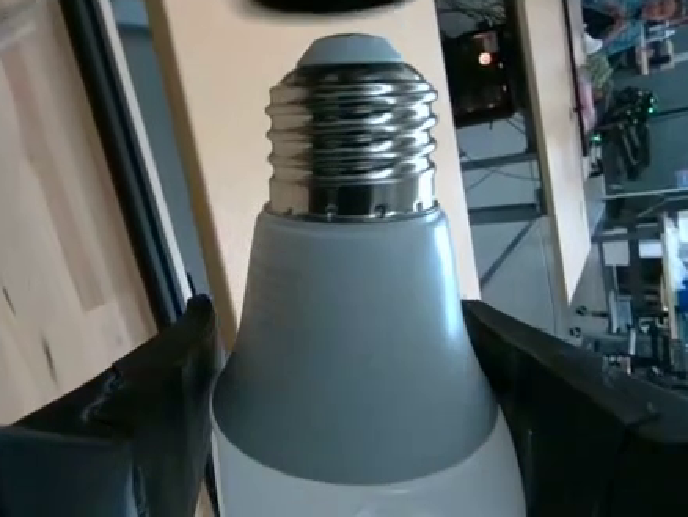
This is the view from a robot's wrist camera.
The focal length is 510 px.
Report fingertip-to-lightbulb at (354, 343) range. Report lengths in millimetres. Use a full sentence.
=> The Euclidean distance from the gripper fingertips to the lightbulb at (354, 343) is 29 mm.
